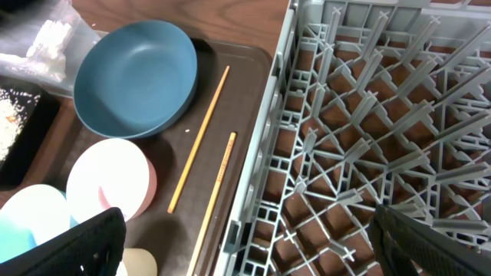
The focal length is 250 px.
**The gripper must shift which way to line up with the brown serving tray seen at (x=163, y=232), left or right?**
left

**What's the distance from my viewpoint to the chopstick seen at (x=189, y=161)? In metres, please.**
roughly 0.362 metres

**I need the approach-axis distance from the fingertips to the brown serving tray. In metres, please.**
roughly 0.181 metres

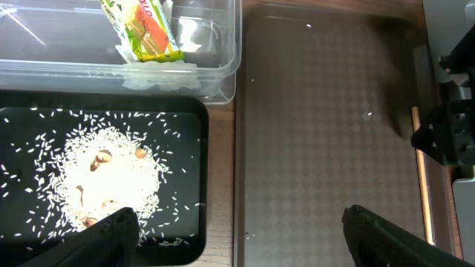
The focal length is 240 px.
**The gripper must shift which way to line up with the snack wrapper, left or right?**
left

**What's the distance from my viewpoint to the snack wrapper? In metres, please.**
roughly 0.250 metres

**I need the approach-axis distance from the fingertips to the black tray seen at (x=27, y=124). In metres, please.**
roughly 0.196 metres

